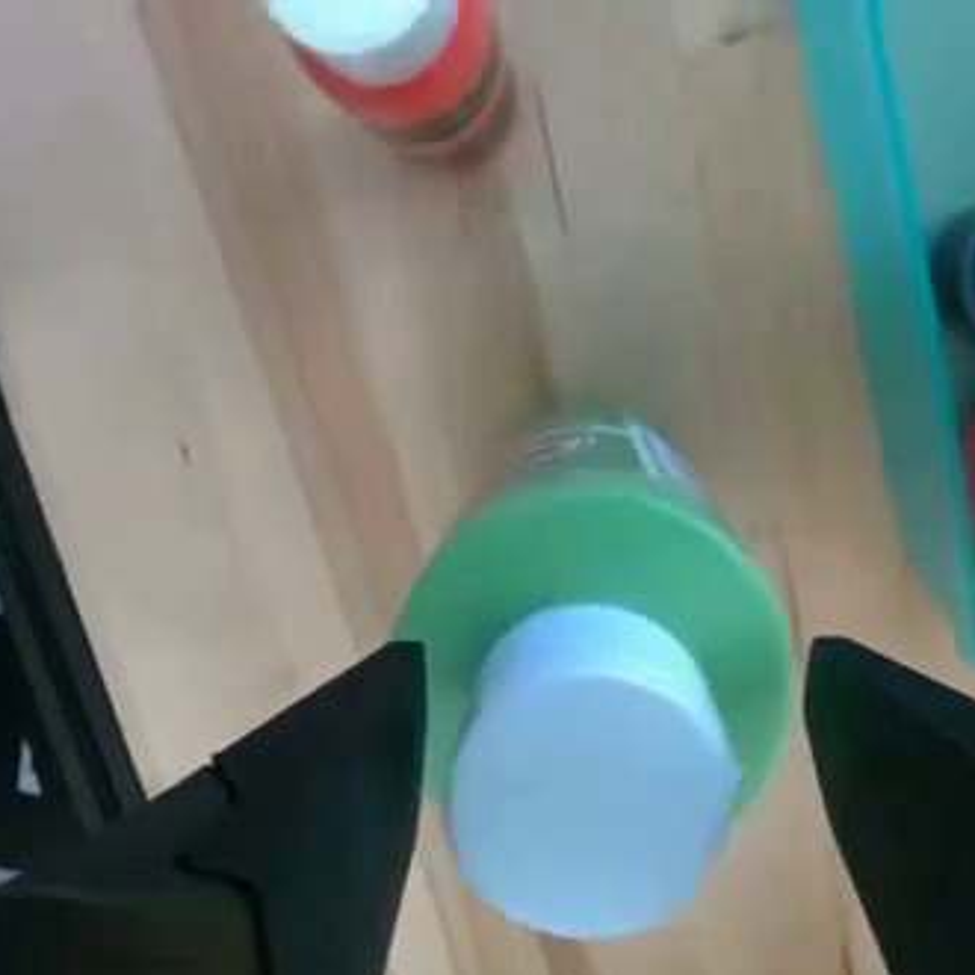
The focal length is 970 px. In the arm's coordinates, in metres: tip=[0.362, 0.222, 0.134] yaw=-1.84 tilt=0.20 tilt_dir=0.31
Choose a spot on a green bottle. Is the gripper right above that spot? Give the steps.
Green bottle: pixel (595, 618)
Going straight down, the gripper lands at: (641, 688)
Gap right in the image ≈ -0.004 m
Gap up in the image ≈ 0.010 m
Image right, in the arm's axes = (cos(yaw), sin(yaw)) = (cos(-1.84), sin(-1.84)) = (-0.266, -0.964)
Image up, in the arm's axes = (-sin(yaw), cos(yaw)) = (0.964, -0.266)
Move = gap right × image right + gap up × image up = -0.004 × (-0.266, -0.964) + 0.010 × (0.964, -0.266) = (0.011, 0.001) m
Goal = tip + move = (0.362, 0.222) + (0.011, 0.001) = (0.373, 0.223) m
Length of the move = √(0.011² + 0.001²) = 0.011 m
Lined up (within 0.02 m)? 0.011 < 0.02, so yes
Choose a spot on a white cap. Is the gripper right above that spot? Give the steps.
White cap: pixel (595, 784)
Going straight down, the gripper lands at: (641, 688)
Gap right in the image ≈ -0.003 m
Gap up in the image ≈ -0.001 m
Image right, in the arm's axes = (cos(yaw), sin(yaw)) = (cos(-1.84), sin(-1.84)) = (-0.266, -0.964)
Image up, in the arm's axes = (-sin(yaw), cos(yaw)) = (0.964, -0.266)
Move = gap right × image right + gap up × image up = -0.003 × (-0.266, -0.964) + (-0.001) × (0.964, -0.266) = (0.000, 0.003) m
Goal = tip + move = (0.362, 0.222) + (0.000, 0.003) = (0.362, 0.225) m
Length of the move = √(0.000² + 0.003²) = 0.003 m
Lined up (within 0.02 m)? 0.003 < 0.02, so yes
